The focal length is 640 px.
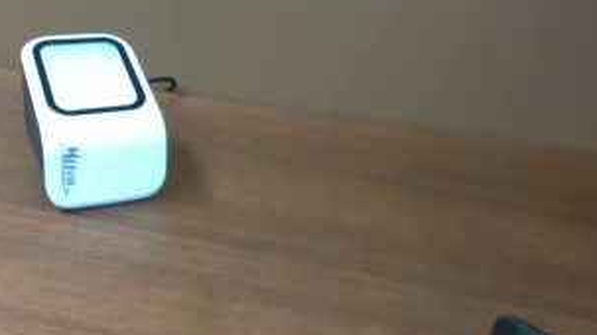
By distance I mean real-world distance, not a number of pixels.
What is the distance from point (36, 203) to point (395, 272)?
9.78 inches

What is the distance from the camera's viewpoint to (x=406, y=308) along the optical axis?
1.358 feet

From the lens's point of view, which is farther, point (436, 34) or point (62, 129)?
point (436, 34)

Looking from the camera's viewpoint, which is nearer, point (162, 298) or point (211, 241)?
point (162, 298)

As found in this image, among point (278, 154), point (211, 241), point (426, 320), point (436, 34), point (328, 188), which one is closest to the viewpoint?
point (426, 320)

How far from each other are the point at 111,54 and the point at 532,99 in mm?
392

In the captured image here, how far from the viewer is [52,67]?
446 mm

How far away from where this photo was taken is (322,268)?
43.0cm

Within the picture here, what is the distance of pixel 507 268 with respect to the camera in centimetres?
47.0

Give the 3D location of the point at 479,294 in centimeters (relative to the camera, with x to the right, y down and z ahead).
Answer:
(11.0, 7.9, 43.8)

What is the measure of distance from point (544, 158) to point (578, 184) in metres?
0.042

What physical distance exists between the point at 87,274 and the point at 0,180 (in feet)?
0.415

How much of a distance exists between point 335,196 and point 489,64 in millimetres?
214

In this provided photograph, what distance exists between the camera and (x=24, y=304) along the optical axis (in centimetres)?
34.8

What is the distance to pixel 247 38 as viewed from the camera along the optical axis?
1.996 ft

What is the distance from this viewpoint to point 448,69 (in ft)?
2.045

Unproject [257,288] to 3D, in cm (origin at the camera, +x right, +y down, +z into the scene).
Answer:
(-2.7, 7.4, 40.0)

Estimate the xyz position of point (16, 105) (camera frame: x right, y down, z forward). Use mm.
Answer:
(-260, -56, 555)

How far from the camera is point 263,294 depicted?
0.398 meters

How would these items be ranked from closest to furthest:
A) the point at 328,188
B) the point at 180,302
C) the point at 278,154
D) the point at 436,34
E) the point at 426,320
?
1. the point at 180,302
2. the point at 426,320
3. the point at 328,188
4. the point at 278,154
5. the point at 436,34

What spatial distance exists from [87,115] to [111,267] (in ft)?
0.355

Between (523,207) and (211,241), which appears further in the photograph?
(523,207)

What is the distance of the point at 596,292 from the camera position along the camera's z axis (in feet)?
1.526
